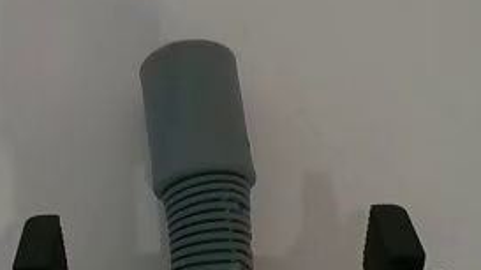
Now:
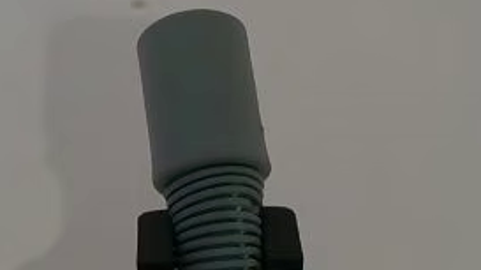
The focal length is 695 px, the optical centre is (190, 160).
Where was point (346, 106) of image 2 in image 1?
out of view
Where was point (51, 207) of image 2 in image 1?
out of view
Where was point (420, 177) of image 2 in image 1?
out of view
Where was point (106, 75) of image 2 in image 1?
out of view
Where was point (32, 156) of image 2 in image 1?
out of view
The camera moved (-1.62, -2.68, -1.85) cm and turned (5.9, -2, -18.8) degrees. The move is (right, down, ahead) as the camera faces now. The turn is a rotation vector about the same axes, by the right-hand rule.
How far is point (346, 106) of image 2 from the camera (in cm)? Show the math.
Match in image 1: out of view, so can't triangulate
Depth by eye ≈ 26.3 cm
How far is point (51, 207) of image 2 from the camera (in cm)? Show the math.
Match in image 1: out of view, so can't triangulate
Depth by eye ≈ 22.5 cm
